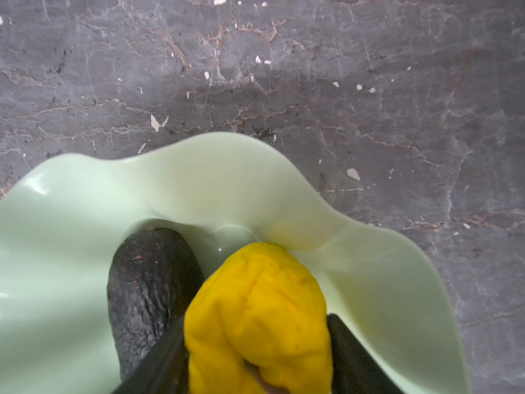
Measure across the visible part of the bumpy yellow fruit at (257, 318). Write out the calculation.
Actual size ≈ 4.9 cm
Edge pixels: (185, 318), (325, 318)
Apparent size = 325 - 185 = 140 px
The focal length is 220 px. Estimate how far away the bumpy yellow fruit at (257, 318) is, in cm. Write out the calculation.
Depth = focal length × actual size / apparent size = 220 × 4.9 / 140 = 7.7 cm
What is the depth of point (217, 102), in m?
0.13
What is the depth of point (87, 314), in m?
0.13
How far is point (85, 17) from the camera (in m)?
0.13
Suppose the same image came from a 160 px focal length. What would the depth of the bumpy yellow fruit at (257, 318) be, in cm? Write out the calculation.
Depth = focal length × actual size / apparent size = 160 × 4.9 / 140 = 5.6 cm
